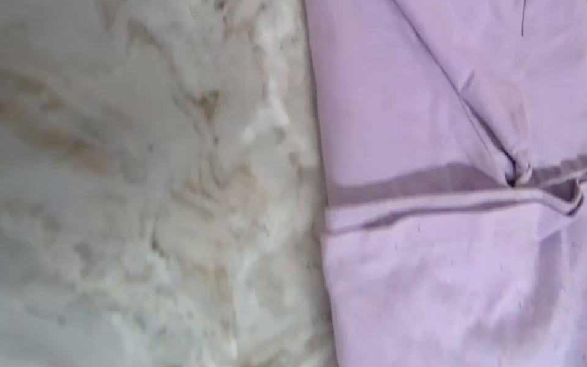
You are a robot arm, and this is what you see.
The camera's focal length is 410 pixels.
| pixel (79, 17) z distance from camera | 18.8 cm |
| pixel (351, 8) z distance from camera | 22.8 cm |
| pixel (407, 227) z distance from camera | 20.0 cm |
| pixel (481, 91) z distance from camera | 24.5 cm |
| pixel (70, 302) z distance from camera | 17.2 cm |
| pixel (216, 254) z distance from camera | 18.9 cm |
